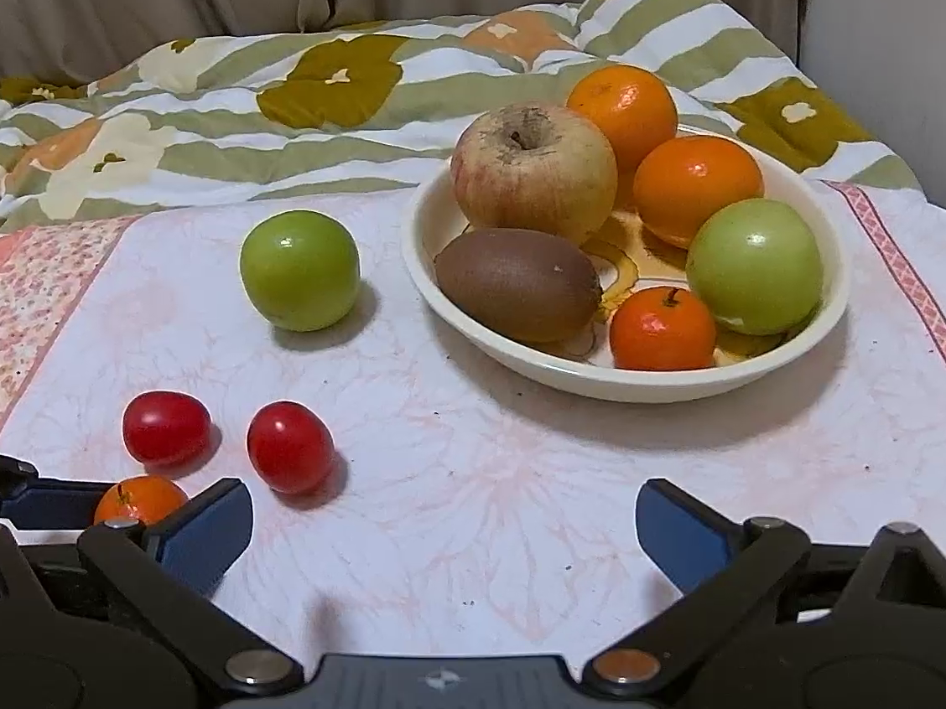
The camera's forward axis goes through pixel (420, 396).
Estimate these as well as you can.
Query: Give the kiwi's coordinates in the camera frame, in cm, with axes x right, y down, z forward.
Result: (3.2, -1.9, 22.5)
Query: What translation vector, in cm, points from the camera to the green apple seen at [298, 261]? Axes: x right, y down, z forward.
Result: (-5.7, -3.1, 25.0)
